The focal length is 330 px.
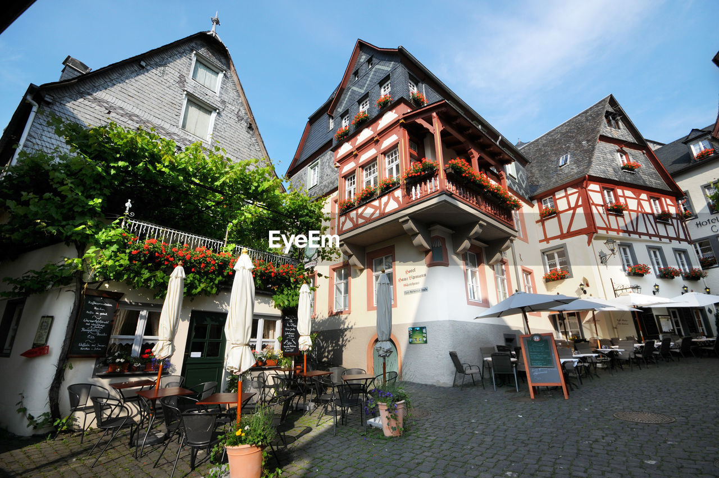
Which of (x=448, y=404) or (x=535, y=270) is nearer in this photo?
(x=448, y=404)

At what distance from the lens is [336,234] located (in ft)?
45.5

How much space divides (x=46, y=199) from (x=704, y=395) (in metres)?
14.4

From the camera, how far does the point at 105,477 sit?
175 inches

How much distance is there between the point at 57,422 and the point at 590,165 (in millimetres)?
22356

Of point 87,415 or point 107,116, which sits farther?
point 107,116

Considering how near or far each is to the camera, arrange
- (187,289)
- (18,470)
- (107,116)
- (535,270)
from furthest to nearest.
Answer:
(535,270), (107,116), (187,289), (18,470)

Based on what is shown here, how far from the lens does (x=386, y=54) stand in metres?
14.9

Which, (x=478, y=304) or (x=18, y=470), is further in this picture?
(x=478, y=304)

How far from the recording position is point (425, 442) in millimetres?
5297

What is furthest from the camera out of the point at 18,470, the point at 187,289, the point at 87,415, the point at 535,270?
the point at 535,270

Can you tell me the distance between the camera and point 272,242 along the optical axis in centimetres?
1152

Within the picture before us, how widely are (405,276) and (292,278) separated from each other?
13.2 feet

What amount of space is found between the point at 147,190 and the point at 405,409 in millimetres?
8845

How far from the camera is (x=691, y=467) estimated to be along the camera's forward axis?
3752 millimetres

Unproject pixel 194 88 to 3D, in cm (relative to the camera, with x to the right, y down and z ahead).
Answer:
(-716, -653, 1432)

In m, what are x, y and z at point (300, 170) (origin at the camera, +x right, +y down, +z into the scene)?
(-3.65, -4.23, 20.28)

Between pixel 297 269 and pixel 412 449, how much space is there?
7165 mm

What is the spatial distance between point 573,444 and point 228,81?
18.1 metres

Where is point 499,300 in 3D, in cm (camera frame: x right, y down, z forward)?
(564, 245, 1327)

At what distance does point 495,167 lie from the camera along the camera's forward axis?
1438 cm

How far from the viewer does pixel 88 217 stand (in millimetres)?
7180

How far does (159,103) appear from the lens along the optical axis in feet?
42.3
